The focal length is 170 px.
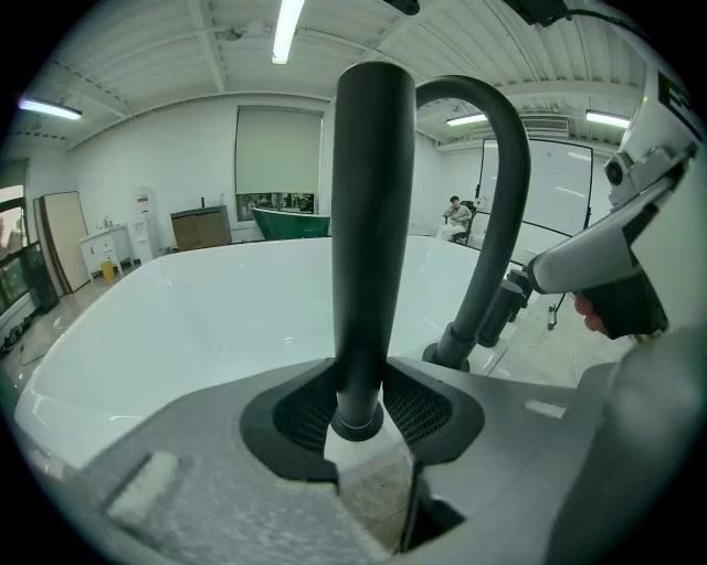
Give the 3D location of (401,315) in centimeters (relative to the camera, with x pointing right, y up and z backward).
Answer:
(26.1, -21.1, -95.1)

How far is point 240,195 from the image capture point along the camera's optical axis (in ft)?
7.690

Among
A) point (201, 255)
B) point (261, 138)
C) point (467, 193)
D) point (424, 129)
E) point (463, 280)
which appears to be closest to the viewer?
point (201, 255)

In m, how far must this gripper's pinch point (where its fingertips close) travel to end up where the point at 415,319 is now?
0.894

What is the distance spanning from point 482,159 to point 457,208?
1854mm

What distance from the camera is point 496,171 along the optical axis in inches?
51.30

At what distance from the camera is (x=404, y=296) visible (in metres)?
1.000

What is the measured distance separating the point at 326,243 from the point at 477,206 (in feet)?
5.879

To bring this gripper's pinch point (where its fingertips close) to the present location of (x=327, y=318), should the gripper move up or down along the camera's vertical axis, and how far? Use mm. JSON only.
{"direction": "down", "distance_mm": 143}

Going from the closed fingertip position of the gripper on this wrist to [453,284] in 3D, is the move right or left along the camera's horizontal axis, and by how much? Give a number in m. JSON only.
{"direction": "right", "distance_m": 0.508}

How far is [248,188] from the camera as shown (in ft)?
7.714

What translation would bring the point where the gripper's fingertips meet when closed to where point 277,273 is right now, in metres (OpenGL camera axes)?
(-0.337, 0.079, -0.547)

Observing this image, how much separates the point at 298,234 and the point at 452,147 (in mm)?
4183

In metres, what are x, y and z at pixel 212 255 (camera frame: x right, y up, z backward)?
(-0.554, 0.092, -0.521)

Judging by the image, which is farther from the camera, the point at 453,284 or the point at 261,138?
the point at 261,138

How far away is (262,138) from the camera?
82.06 inches

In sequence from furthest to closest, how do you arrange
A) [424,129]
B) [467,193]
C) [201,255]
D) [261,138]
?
[467,193] > [424,129] > [261,138] > [201,255]

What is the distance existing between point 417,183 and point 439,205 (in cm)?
108.9

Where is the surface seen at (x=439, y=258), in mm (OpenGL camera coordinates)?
(485, 122, -927)

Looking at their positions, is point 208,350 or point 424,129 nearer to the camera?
point 208,350

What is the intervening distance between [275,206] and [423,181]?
353.7 centimetres

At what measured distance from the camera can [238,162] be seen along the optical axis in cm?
207.6

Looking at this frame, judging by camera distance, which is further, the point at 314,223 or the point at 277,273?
the point at 314,223

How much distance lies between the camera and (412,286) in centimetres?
100.3

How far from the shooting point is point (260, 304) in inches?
25.54

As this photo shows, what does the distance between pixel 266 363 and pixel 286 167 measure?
10.331 feet

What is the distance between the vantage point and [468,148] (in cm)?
295.5
